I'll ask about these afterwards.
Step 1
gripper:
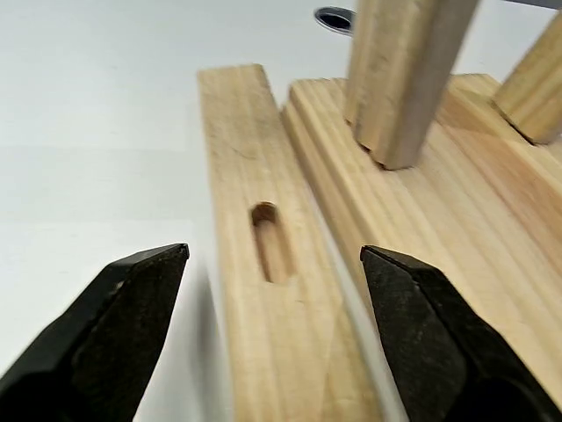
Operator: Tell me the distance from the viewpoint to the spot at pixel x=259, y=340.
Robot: 7.6 cm
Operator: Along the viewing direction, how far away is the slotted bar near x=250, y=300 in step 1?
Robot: 8.2 cm
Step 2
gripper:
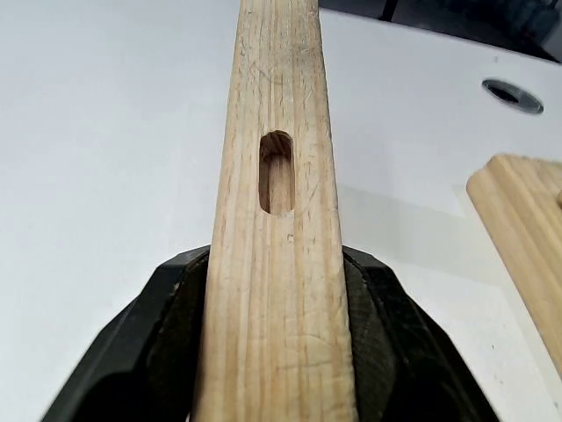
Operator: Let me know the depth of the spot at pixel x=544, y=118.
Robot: 25.9 cm
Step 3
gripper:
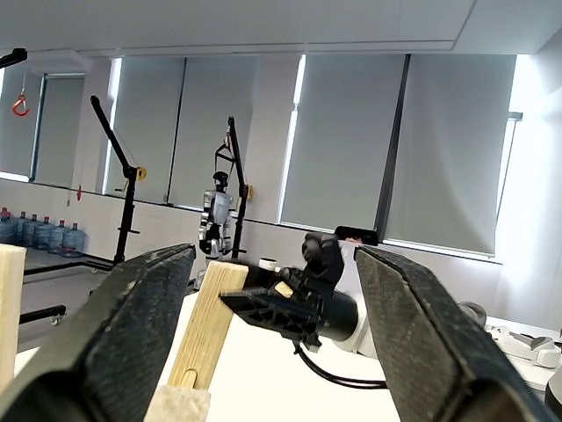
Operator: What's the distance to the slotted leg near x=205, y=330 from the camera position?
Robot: 20.8 cm
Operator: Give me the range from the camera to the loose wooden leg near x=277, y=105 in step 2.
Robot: 10.2 cm
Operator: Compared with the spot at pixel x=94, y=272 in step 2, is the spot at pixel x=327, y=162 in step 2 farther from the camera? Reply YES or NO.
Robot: NO
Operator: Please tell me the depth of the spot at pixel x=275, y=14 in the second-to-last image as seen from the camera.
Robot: 12.4 cm
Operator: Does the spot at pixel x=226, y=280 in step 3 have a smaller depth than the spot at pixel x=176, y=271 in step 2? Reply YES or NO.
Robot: NO
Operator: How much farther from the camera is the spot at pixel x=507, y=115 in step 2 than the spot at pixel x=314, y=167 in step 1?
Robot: 11.7 cm
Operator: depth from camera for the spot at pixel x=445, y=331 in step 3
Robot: 5.4 cm
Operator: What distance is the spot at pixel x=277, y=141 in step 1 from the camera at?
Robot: 11.8 cm
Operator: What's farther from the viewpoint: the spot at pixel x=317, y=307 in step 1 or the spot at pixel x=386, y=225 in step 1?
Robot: the spot at pixel x=386, y=225 in step 1
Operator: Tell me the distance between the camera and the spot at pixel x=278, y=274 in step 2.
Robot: 7.6 cm
